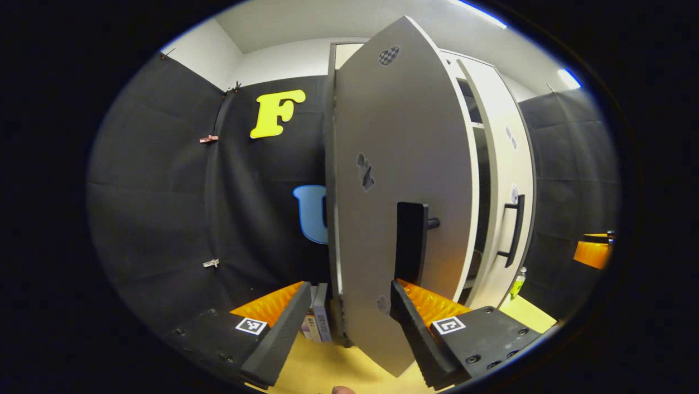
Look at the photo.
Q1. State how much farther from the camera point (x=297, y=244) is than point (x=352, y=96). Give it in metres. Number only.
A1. 0.560

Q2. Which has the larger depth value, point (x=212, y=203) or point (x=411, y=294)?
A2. point (x=212, y=203)

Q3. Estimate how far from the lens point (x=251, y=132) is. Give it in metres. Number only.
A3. 0.801

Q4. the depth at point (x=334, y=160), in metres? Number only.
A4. 0.364

